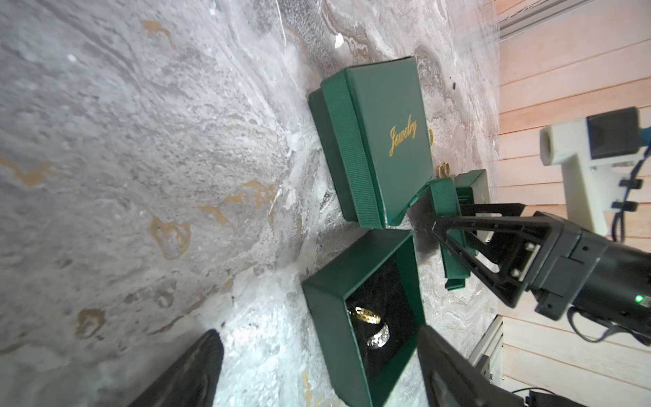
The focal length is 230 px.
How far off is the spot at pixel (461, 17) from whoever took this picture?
Its depth is about 35.2 cm.

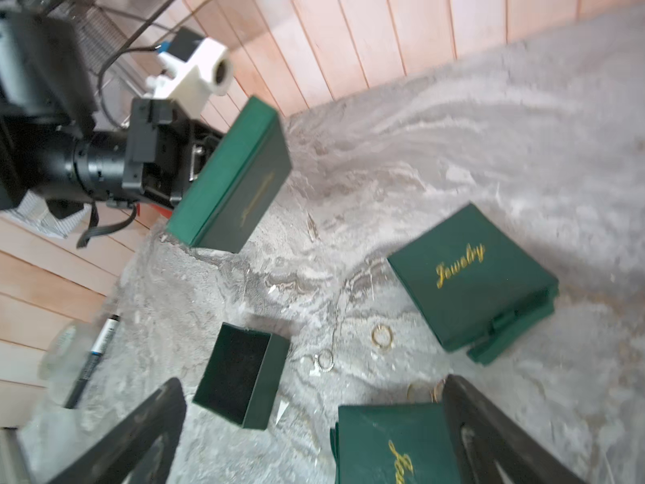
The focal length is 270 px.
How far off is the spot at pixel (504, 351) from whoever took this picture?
Its depth is about 20.6 cm.

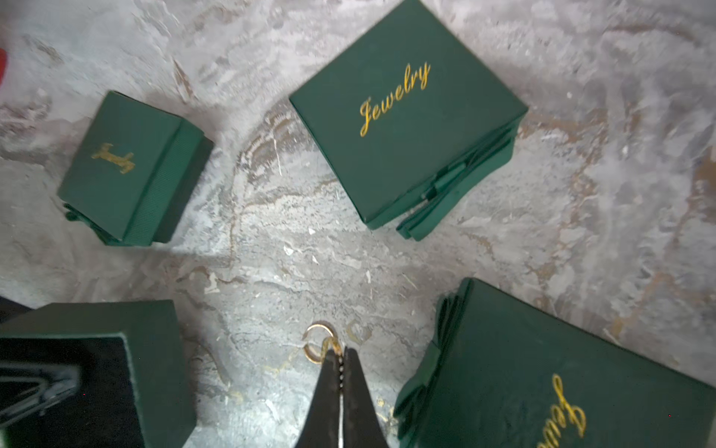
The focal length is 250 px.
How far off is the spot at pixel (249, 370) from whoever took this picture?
Its depth is about 15.6 cm.

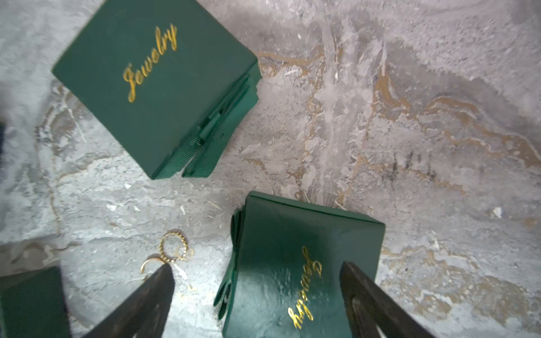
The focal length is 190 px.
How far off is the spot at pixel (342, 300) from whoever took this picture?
Its depth is about 11.5 cm.

